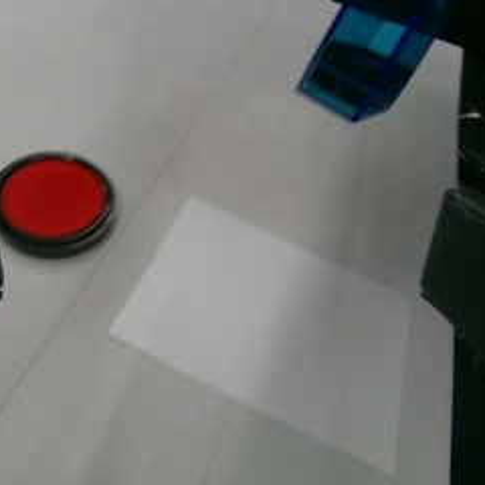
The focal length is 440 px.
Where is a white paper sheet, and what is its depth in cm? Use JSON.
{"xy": [257, 318], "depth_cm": 23.7}
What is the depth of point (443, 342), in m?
0.251
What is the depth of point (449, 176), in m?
0.343
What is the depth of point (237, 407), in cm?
20.7
